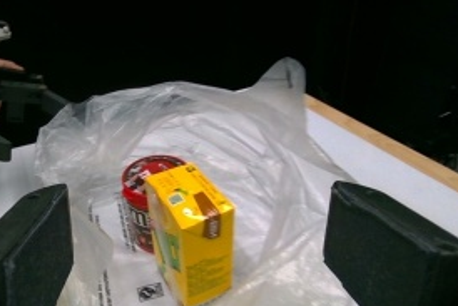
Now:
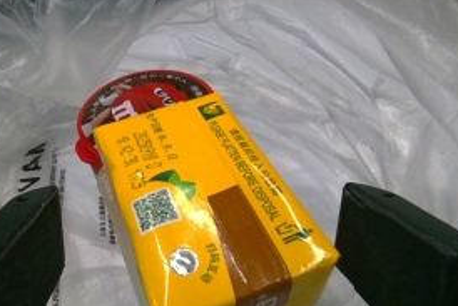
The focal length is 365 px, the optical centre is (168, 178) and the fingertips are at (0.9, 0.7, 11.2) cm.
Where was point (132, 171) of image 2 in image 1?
[165, 189]
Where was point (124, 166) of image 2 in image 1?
[162, 187]
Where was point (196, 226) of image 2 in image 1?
[189, 202]
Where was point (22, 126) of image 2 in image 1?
[74, 189]
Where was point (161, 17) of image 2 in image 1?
[154, 126]
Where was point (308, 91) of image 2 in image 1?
[235, 160]
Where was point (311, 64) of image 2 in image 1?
[234, 145]
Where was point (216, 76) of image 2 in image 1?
[185, 156]
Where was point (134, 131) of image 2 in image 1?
[162, 177]
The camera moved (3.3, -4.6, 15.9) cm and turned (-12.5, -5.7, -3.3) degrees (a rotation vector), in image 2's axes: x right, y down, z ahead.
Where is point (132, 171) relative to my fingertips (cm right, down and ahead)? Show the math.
In image 1: (165, 189)
Lens distortion: small
Without the rotation = (165, 189) rotated by (12.5, 5.7, 3.3) degrees = (203, 109)
Shift in x = 203 − 132 = 71 px
Pixels from centre = 203 − 168 = 35 px
Depth = (focal length × move right − pixels from centre × move ahead) / shift = (365 × 3.3 − 35 × 15.9) / 71 = (1204.5 − 556.5) / 71 = 648 / 71 = 9.1 cm
Right of the camera = (x − centre x) × depth / focal length = (132 − 168) × 9.1 / 365 = -0.9 cm
Down from the camera = (y − centre y) × depth / focal length = (171 − 178) × 9.1 / 365 = -0.2 cm
From the fingertips = (right, down, depth) − fingertips = (-0.9, -0.2, 9.1) − (0.9, 0.7, 11.2) = (-1.8, -0.9, -2.1) cm
Between the fingers? maybe
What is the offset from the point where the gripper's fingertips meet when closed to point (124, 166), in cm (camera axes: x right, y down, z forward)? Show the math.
In image 1: (162, 187)
Lens distortion: small
Without the rotation = (162, 187) rotated by (12.5, 5.7, 3.3) degrees = (201, 107)
Shift in x = 201 − 124 = 77 px
Pixels from centre = 201 − 168 = 33 px
Depth = (focal length × move right − pixels from centre × move ahead) / shift = (365 × 3.3 − 33 × 15.9) / 77 = (1204.5 − 524.7) / 77 = 679.8 / 77 = 8.8 cm
Right of the camera = (x − centre x) × depth / focal length = (124 − 168) × 8.8 / 365 = -1.1 cm
Down from the camera = (y − centre y) × depth / focal length = (166 − 178) × 8.8 / 365 = -0.3 cm
From the fingertips = (right, down, depth) − fingertips = (-1.1, -0.3, 8.8) − (0.9, 0.7, 11.2) = (-2.0, -1.0, -2.4) cm
Between the fingers? maybe
